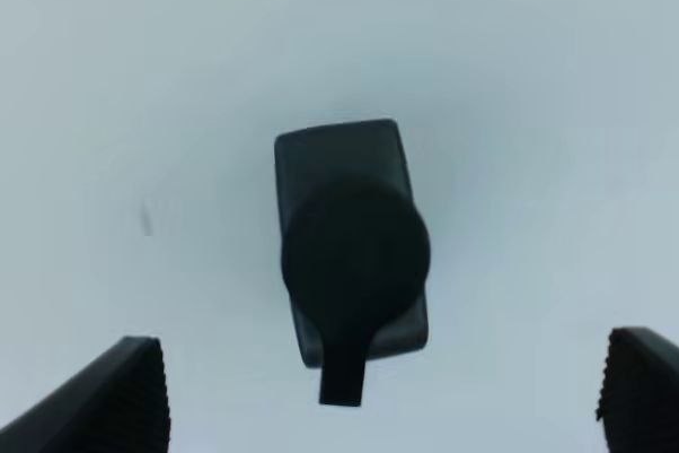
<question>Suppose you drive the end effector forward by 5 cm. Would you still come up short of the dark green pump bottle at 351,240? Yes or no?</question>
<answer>no</answer>
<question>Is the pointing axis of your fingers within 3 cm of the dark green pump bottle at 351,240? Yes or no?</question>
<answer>yes</answer>
